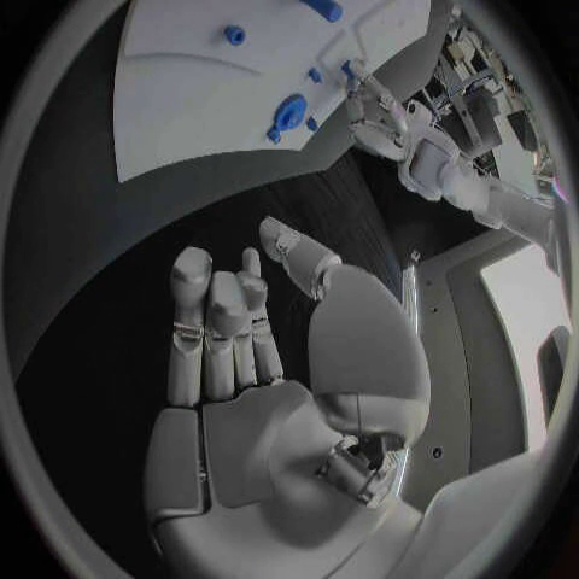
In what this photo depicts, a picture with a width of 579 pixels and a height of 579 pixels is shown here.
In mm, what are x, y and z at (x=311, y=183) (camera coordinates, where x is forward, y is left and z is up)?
(1280, -230, 728)

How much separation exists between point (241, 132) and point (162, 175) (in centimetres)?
12.0

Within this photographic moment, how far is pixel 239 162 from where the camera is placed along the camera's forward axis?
0.257 m

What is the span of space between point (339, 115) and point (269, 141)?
21.7 cm

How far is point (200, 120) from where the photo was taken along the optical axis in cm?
12.5

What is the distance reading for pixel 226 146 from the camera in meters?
0.192

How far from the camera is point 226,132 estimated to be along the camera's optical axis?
0.167m

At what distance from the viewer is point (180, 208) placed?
0.236 m

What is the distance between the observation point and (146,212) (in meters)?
0.175

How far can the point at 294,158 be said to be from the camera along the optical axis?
1.327ft

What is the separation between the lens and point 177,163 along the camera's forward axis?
0.157 metres

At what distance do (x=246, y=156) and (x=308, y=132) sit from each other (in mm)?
159

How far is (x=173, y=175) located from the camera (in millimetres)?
167

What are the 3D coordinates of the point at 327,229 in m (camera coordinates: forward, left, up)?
(1.265, -0.346, 0.388)

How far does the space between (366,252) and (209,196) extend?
166.3cm

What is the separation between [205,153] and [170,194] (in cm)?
7.4

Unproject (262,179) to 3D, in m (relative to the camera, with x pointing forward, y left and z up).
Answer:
(0.386, 0.060, 0.231)

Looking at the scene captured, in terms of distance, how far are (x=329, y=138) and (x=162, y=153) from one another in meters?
0.469
